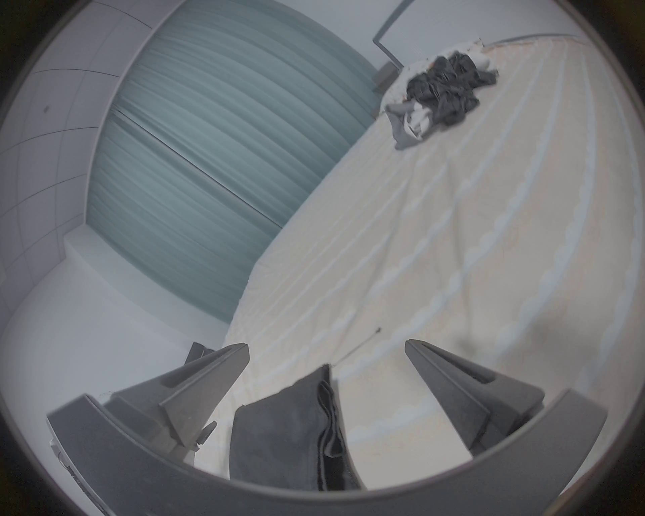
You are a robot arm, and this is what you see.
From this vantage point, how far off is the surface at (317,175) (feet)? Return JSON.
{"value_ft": 4.7}
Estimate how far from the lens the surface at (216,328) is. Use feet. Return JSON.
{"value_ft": 6.7}
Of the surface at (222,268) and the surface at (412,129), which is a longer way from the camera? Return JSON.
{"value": "surface at (222,268)"}
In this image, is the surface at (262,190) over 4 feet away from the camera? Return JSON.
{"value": true}
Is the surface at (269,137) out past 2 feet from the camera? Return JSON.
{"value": true}
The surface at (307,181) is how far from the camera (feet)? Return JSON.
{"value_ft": 4.8}
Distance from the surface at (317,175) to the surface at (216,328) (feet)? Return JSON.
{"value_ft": 7.4}
